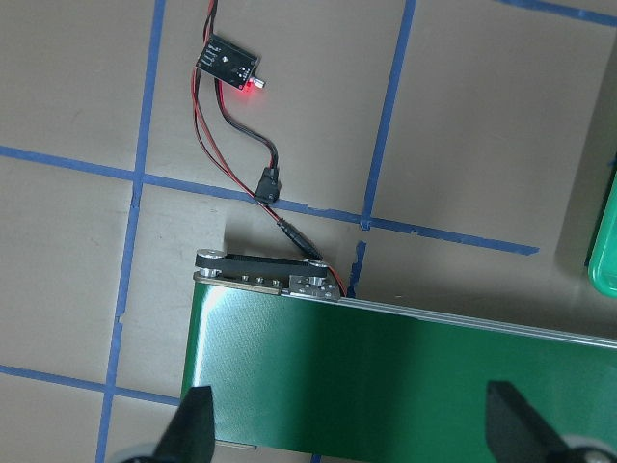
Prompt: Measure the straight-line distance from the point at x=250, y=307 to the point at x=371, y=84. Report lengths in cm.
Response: 25.1 centimeters

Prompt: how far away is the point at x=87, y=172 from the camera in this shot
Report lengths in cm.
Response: 46.6 centimeters

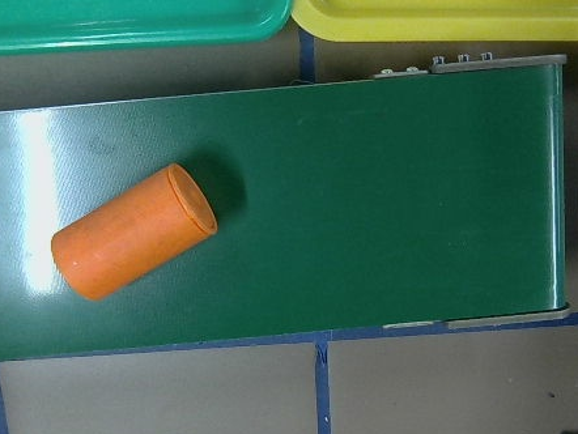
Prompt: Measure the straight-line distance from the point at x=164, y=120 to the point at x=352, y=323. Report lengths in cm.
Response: 16.8 centimeters

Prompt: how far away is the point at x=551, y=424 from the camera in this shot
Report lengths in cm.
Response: 46.2 centimeters

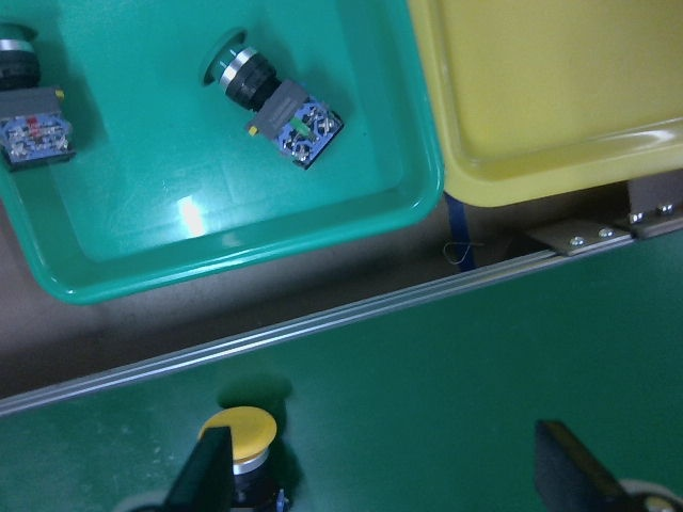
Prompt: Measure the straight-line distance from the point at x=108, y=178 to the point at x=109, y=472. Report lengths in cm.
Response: 17.2 centimeters

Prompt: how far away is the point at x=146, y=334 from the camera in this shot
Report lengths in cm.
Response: 32.9 centimeters

